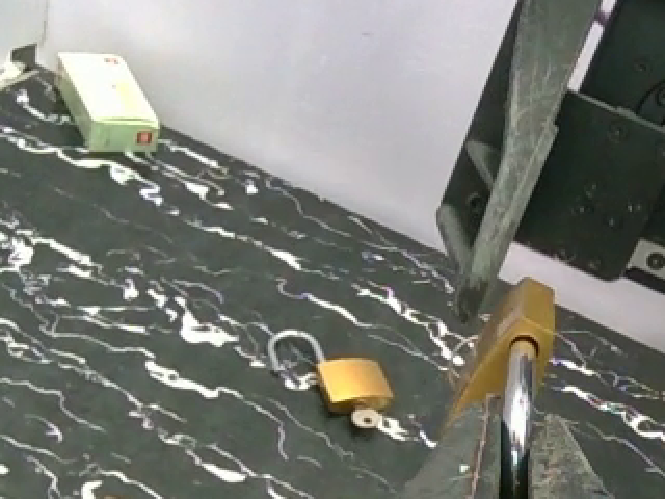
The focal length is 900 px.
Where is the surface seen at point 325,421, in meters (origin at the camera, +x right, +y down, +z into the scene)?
(-0.003, 0.119, 0.633)

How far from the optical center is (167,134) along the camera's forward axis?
888 millimetres

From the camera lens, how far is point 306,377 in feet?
2.175

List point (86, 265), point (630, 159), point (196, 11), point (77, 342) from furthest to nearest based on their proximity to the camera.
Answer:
point (196, 11)
point (86, 265)
point (77, 342)
point (630, 159)

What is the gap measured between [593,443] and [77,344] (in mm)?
381

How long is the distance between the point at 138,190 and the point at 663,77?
59.9 cm

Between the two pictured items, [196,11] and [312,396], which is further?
[196,11]

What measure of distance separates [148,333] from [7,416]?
116 mm

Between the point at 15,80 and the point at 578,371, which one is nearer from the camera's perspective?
the point at 578,371

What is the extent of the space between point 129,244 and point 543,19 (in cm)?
54.9

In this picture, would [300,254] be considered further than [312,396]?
Yes

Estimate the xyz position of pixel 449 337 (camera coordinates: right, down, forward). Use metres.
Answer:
(0.098, 0.073, 0.742)

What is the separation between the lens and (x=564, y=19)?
0.232m

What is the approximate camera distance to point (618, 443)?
2.252 feet

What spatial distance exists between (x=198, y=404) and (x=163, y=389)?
25 millimetres

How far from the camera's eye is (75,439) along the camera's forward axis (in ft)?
1.880

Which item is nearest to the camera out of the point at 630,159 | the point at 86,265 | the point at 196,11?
the point at 630,159

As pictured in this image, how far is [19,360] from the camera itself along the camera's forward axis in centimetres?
61.6

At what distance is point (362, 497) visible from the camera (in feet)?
1.915

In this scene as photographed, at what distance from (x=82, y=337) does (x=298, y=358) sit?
0.476ft

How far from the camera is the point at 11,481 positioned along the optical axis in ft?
1.770

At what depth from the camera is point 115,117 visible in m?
0.825

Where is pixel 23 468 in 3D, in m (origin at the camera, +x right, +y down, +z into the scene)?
(-0.171, 0.126, 0.549)
